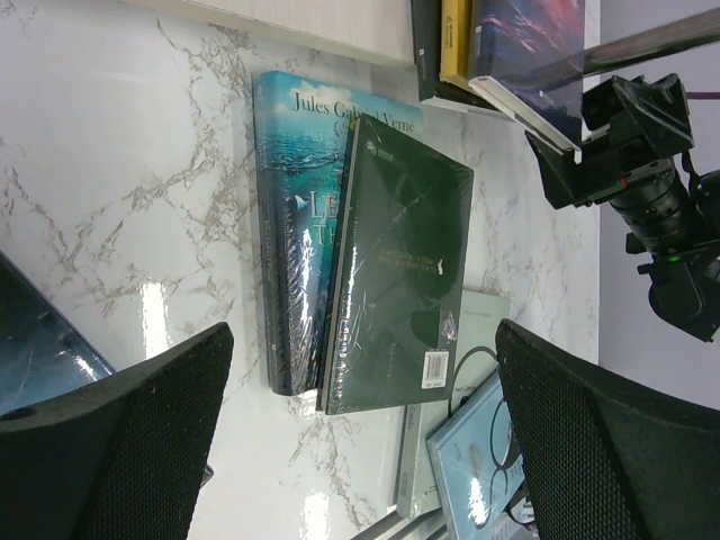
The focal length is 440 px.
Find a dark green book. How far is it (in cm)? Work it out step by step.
Position in the image: (396, 287)
Edges: (384, 406), (412, 138)
Size in the image = √((412 − 384)² + (406 − 138)²) = 269 px
Physical size ≈ 21.3 cm
Distance = focal length × physical size ÷ size in the image = 440 × 21.3 ÷ 269 = 34.8 cm
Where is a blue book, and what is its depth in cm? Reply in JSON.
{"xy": [476, 458], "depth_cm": 44.9}
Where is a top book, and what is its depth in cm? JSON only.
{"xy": [525, 68], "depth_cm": 31.3}
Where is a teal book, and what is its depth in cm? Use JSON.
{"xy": [304, 115], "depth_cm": 29.8}
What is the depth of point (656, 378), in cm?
77.1
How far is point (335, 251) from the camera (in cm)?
31.6
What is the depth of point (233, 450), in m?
0.300
